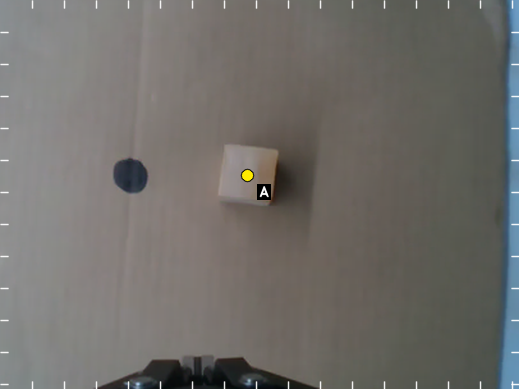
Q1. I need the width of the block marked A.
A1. Measured across, the block marked A comes to 0.031 metres.

